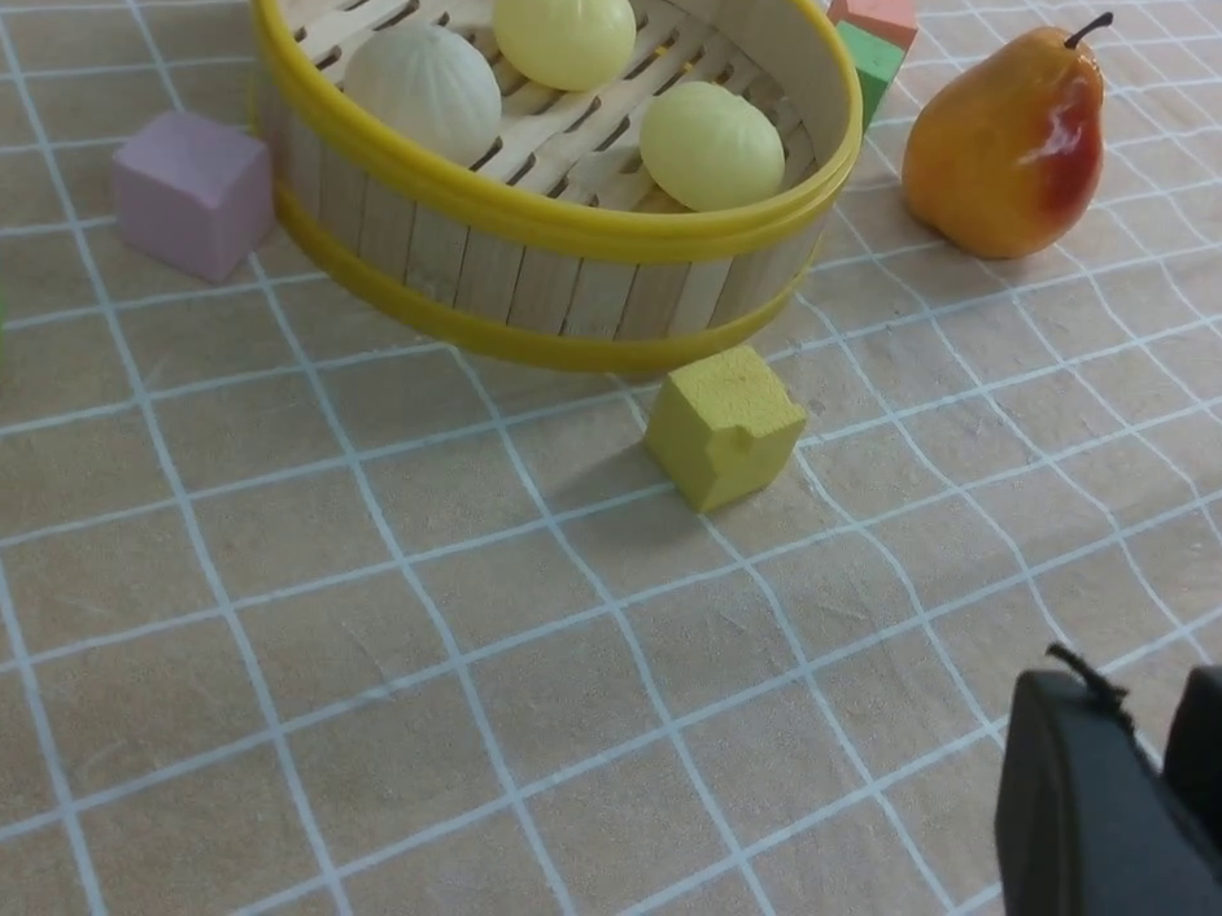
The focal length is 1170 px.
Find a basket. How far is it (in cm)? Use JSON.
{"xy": [531, 256], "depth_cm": 36.3}
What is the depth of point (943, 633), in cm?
37.2
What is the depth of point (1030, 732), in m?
0.107
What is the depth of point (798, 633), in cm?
35.6
